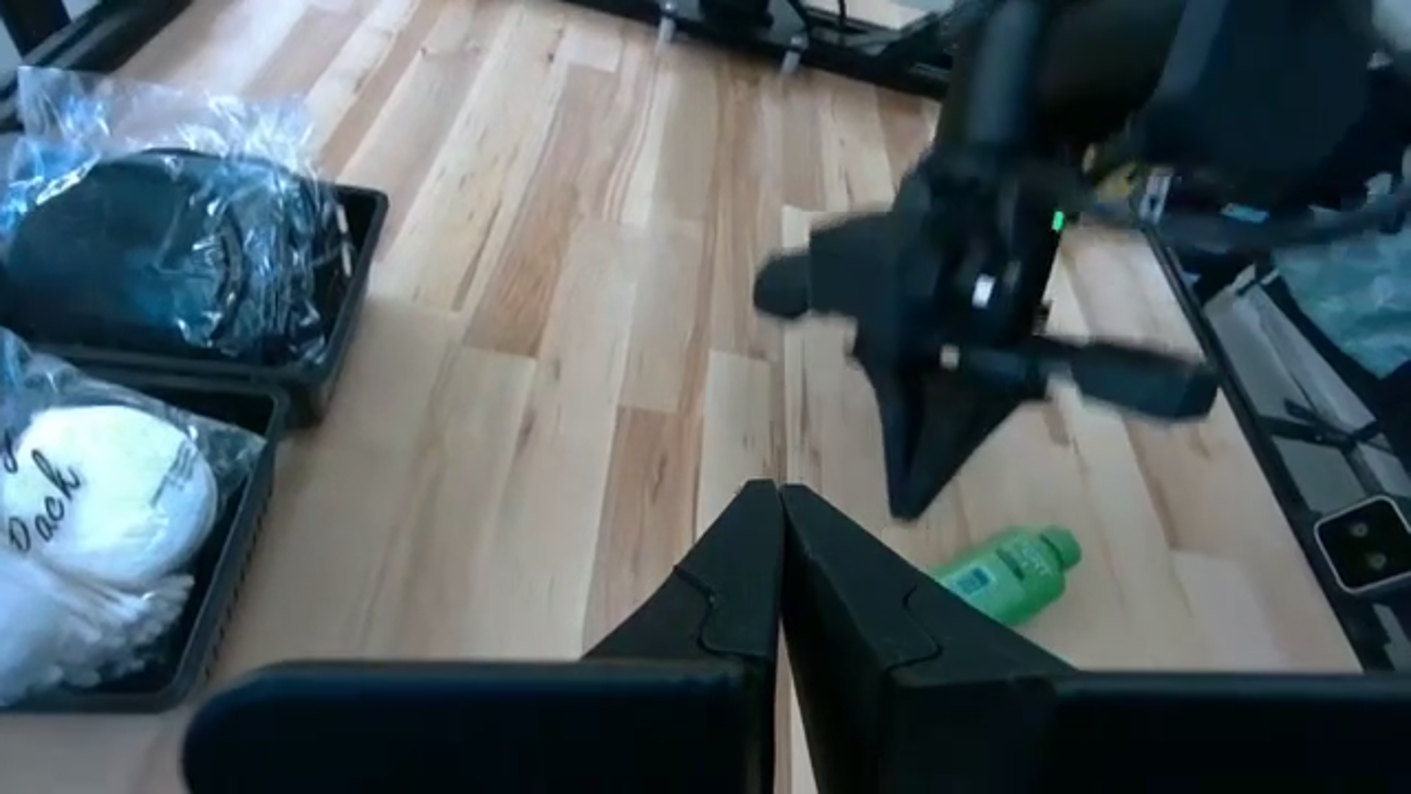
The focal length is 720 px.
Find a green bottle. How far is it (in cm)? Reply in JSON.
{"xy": [1002, 576], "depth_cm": 32.9}
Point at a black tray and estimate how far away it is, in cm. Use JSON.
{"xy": [243, 404], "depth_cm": 26.1}
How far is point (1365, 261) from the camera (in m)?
2.106
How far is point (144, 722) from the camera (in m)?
0.237
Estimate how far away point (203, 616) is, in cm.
21.5
